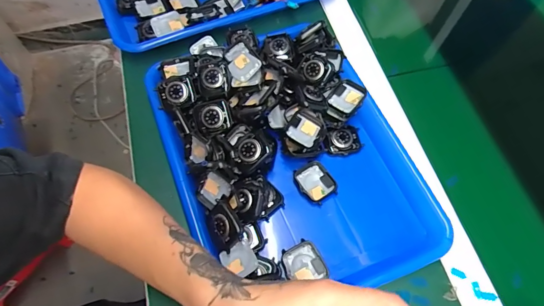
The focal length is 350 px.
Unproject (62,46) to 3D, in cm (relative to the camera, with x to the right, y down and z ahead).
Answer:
(-79.9, -40.7, 134.7)

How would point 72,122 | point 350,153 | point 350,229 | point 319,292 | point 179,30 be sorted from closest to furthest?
point 319,292 < point 350,229 < point 350,153 < point 179,30 < point 72,122

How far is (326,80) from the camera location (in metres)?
0.43

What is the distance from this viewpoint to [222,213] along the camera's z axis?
0.35 metres

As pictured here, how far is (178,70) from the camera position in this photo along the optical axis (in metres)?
0.43

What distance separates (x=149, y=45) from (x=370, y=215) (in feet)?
1.12

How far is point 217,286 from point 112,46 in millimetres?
1385

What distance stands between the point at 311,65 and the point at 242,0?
169mm

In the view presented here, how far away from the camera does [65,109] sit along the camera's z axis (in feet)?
4.01

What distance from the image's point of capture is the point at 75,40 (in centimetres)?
134.9

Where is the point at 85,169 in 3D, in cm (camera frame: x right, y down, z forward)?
(-18.1, 1.6, 34.3)

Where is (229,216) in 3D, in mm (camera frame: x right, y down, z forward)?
(-42, 62, 343)

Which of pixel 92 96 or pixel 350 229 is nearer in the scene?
pixel 350 229

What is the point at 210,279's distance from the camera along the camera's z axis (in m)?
0.26

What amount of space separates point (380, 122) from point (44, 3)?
129.9cm

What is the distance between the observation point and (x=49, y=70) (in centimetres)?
130.6

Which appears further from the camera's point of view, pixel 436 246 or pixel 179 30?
pixel 179 30

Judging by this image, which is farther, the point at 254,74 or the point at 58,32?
the point at 58,32

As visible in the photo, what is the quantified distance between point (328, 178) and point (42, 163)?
28.5 cm

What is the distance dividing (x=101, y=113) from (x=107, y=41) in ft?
1.08

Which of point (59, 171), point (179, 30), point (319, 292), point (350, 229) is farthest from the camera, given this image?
point (179, 30)

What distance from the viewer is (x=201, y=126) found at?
396 millimetres

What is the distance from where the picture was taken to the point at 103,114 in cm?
124.2
